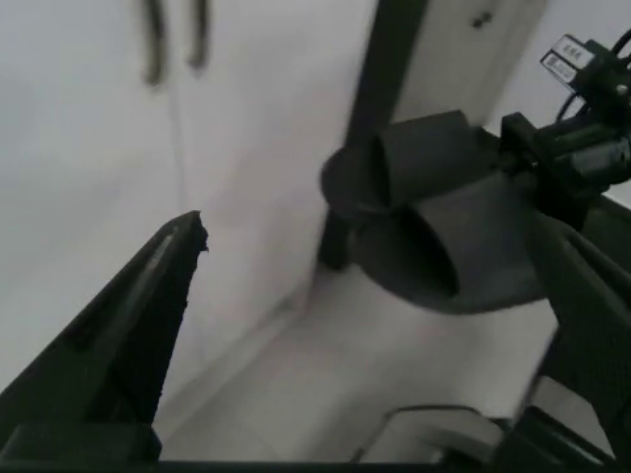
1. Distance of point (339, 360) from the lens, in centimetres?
It's roughly 87.6 centimetres from the lens.
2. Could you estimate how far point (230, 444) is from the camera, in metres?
The depth is 0.733 metres.
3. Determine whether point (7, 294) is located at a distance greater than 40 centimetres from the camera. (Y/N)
N
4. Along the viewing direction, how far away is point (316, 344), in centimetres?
89.2 centimetres or so.
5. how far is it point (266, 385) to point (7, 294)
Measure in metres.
approx 0.599 metres
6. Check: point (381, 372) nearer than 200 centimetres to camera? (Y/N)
Y
